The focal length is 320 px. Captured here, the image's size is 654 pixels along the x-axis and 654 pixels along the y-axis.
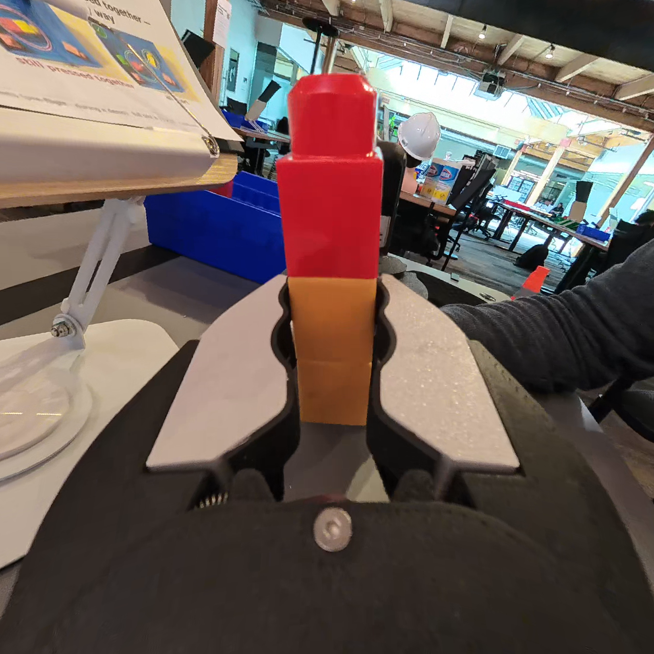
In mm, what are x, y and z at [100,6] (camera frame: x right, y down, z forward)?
(-124, -177, 166)

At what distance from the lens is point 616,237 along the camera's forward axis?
213.7 centimetres

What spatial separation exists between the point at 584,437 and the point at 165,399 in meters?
0.429

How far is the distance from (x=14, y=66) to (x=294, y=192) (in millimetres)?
121

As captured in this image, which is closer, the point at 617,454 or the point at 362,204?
the point at 362,204

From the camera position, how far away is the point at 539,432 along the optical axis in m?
0.068

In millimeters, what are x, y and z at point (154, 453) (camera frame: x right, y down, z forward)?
(-34, 25, 66)

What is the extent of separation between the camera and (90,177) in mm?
136

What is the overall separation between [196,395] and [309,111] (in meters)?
0.078

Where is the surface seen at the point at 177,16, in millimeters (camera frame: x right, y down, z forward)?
(-2207, -4592, 4452)

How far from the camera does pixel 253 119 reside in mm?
3153

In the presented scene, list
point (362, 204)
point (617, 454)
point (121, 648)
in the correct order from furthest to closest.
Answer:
point (617, 454) > point (362, 204) > point (121, 648)

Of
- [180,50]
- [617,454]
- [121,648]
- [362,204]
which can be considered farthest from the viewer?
[617,454]

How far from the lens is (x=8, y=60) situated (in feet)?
0.374

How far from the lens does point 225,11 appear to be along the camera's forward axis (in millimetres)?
3390

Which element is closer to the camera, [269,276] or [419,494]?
[419,494]

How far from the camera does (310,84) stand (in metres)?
0.081

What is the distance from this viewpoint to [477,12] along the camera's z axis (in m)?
3.078

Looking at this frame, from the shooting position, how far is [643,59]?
290.9 cm

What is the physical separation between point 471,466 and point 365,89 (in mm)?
93

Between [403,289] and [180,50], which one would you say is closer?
[403,289]

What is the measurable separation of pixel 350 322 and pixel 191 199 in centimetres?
36.0

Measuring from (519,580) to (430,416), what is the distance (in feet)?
0.099
